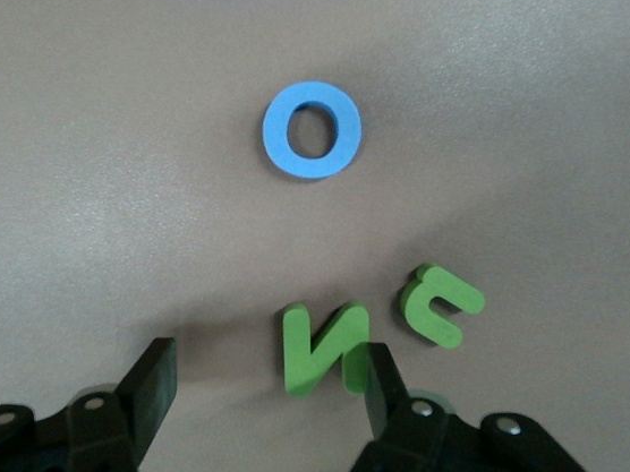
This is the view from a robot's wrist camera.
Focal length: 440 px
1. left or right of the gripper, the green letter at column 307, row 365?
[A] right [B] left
[A] right
